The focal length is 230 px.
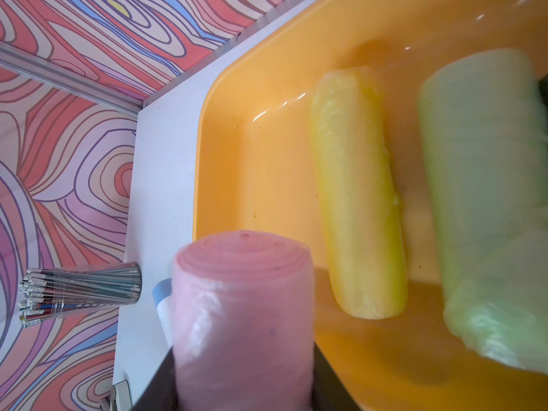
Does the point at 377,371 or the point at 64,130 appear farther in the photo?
the point at 64,130

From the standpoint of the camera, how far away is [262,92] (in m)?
0.262

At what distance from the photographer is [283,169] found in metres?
0.268

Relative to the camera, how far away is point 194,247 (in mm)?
70

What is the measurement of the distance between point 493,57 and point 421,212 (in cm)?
9.3

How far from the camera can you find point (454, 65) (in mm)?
147

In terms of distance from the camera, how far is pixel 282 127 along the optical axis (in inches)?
10.67

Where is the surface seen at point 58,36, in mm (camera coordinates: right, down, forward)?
(-401, -294, 373)

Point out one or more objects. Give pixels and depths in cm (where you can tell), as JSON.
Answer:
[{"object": "pink roll", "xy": [241, 313]}, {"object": "pencil cup", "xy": [84, 288], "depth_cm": 38.0}, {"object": "box floor", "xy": [254, 160], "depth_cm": 29.5}, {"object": "yellow roll", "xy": [358, 192], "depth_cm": 17.1}, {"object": "green roll", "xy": [490, 185], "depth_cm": 13.1}]

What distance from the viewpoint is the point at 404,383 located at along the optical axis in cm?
15.0

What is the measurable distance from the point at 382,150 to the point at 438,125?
32mm

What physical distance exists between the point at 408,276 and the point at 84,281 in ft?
1.636

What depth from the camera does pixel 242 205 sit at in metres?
0.298

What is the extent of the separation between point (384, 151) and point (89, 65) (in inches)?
23.73

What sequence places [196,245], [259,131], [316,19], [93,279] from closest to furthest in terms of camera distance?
[196,245] → [316,19] → [259,131] → [93,279]

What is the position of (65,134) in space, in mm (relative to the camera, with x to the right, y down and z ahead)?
(-484, -154, 470)

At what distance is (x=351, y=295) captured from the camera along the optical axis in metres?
0.175

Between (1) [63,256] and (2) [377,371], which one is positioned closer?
(2) [377,371]
